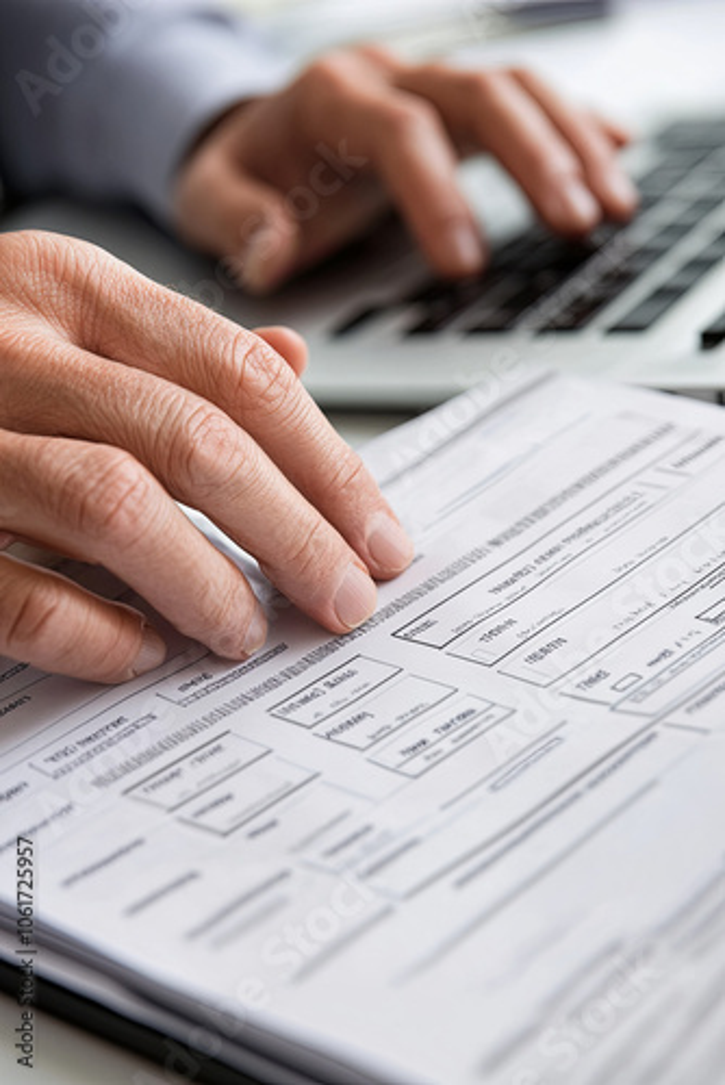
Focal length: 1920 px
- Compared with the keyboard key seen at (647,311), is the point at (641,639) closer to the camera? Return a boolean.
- true
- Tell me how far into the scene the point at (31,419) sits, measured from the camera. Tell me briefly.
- The depth of the point at (31,419) is 0.419 metres.
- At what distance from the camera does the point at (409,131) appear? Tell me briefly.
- The depth of the point at (409,131) is 0.599 metres.
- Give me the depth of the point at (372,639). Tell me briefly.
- The depth of the point at (372,639) is 0.406 metres.
